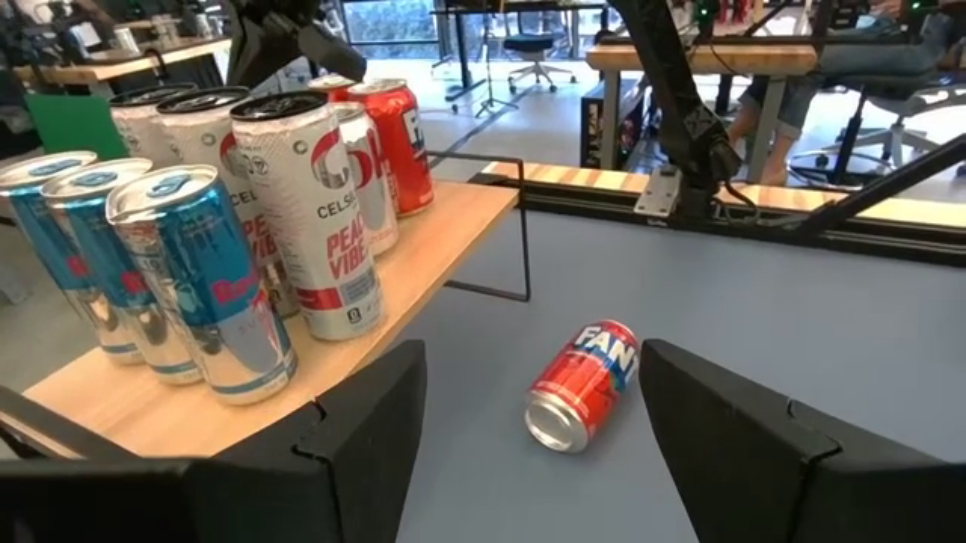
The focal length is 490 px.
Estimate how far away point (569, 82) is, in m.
4.08
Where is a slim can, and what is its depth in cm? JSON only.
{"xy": [76, 193], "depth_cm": 23.3}
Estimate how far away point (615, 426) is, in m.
0.42
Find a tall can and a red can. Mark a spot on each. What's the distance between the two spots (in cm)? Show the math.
Tall can: pixel (172, 219), depth ≈ 21.7 cm
Red can: pixel (578, 386), depth ≈ 39.2 cm
Gap in the image plane ≈ 24.3 cm
Depth gap = 39.2 - 21.7 = 17.5 cm
Straight-line distance = sqrt(gap in the image plane^2 + depth gap^2) = sqrt(24.3^2 + 17.5^2) = 29.9 cm
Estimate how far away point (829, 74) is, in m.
1.76
